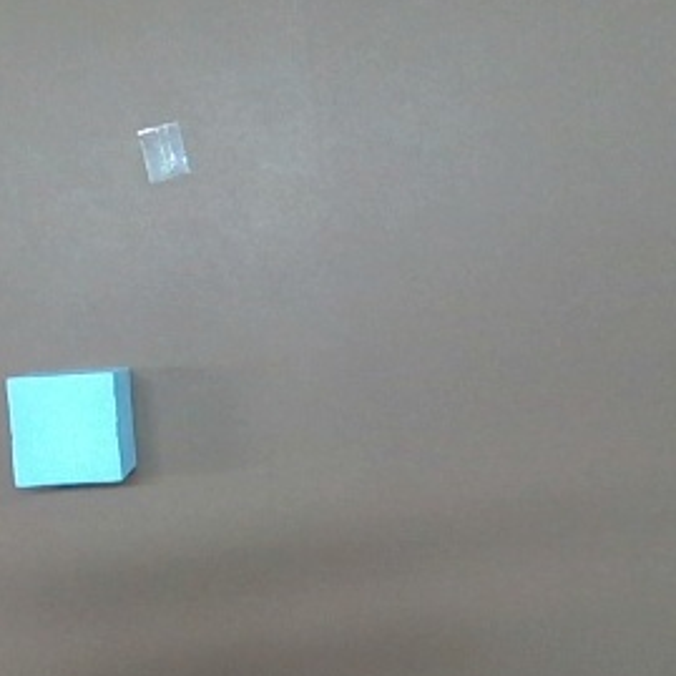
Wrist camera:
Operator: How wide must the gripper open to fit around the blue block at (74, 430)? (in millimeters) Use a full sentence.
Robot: Measured across, the blue block at (74, 430) comes to 68 mm.
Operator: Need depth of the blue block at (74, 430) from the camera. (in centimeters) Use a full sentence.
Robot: The depth of the blue block at (74, 430) is 54.4 cm.
